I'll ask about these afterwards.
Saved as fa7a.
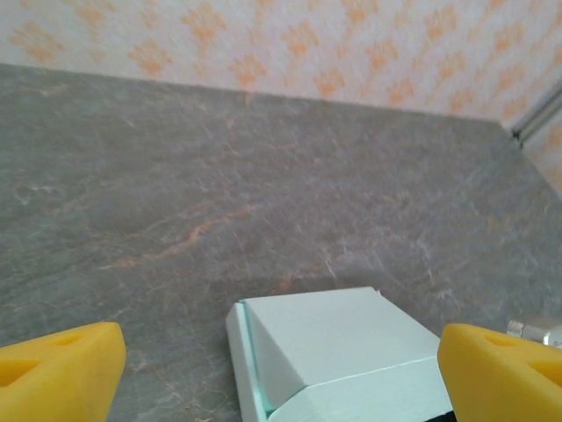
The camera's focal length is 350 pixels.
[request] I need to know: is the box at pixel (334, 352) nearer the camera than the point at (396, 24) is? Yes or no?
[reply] Yes.
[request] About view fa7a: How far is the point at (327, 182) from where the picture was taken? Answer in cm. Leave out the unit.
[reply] 49.0
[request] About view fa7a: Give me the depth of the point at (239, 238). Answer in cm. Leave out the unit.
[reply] 39.6
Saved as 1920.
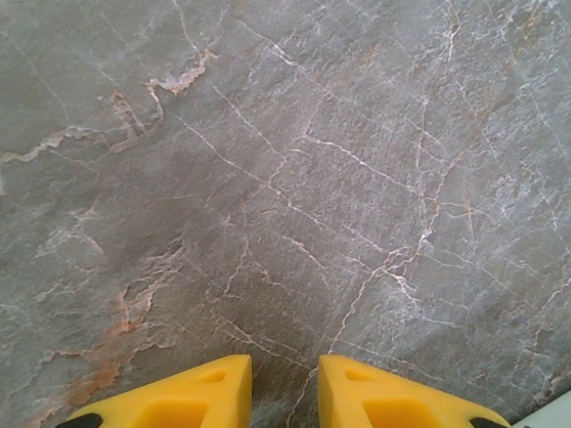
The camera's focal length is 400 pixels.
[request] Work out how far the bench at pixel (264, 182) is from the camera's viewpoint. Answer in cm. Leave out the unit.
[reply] 9.2
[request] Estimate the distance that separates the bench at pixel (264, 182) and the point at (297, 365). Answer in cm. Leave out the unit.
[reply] 4.5
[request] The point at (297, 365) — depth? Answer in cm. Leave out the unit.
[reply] 9.6
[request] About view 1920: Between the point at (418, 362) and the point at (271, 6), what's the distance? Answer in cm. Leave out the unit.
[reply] 9.4
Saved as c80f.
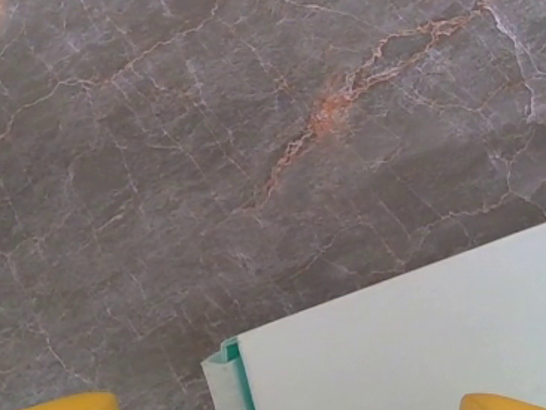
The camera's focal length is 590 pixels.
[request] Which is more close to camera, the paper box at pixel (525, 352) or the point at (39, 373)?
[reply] paper box at pixel (525, 352)
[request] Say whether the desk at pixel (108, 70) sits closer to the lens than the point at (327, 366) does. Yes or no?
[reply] No.
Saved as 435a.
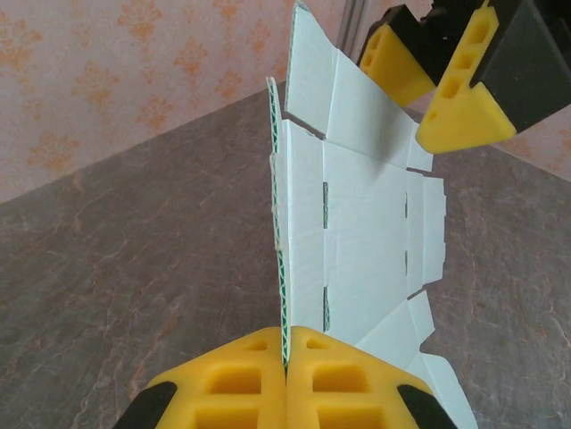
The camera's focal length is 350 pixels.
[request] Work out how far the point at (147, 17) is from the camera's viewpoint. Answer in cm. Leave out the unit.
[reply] 41.5
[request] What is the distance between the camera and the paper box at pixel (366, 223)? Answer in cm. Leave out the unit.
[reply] 19.0
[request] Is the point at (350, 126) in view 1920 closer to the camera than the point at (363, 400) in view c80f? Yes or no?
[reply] Yes.
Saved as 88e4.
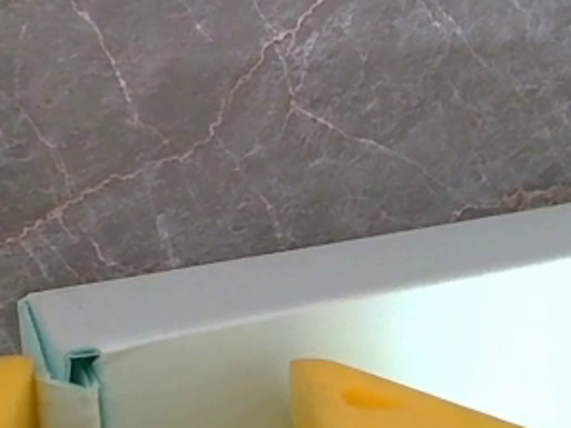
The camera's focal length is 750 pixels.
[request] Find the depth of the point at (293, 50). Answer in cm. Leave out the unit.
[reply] 13.9
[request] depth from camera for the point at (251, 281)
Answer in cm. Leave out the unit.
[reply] 11.5
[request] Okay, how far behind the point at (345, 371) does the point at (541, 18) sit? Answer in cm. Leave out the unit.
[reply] 7.1
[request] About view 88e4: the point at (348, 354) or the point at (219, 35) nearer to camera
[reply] point at (348, 354)
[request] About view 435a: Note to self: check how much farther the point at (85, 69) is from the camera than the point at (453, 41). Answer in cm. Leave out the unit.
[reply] 16.1
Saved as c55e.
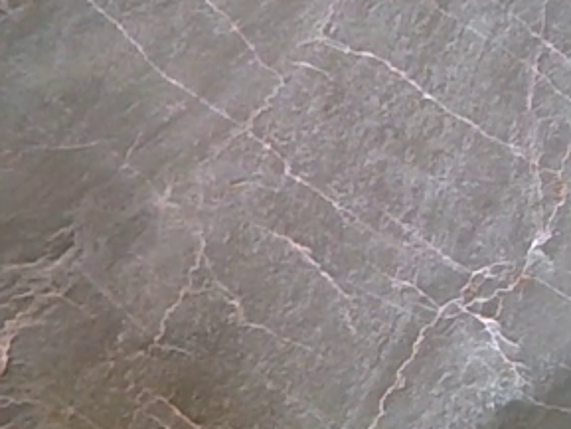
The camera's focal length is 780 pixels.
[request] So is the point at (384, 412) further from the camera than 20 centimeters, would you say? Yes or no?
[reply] No.
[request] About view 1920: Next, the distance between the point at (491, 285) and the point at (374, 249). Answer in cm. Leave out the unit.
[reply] 3.6
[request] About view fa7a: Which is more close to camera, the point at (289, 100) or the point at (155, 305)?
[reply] point at (155, 305)
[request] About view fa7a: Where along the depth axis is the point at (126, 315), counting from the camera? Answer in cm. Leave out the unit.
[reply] 31.6
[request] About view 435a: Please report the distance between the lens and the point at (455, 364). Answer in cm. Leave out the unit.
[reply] 32.7
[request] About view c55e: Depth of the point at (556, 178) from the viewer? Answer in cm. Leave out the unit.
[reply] 10.4
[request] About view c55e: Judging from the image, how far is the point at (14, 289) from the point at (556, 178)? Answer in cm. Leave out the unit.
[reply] 7.0
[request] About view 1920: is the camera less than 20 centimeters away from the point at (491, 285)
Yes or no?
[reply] Yes.
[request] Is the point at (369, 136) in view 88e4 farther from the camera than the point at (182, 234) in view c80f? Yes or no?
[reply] No.
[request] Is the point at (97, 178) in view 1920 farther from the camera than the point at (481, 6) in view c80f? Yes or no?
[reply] No.
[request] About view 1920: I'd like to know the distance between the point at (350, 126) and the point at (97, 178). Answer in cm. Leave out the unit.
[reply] 5.8
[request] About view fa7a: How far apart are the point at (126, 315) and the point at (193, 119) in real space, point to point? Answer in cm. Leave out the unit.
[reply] 29.1
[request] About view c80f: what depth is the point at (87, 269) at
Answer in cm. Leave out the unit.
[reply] 17.4
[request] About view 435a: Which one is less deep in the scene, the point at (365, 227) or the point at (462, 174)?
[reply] point at (365, 227)
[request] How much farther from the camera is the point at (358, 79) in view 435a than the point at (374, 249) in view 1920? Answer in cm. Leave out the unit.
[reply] 6.2
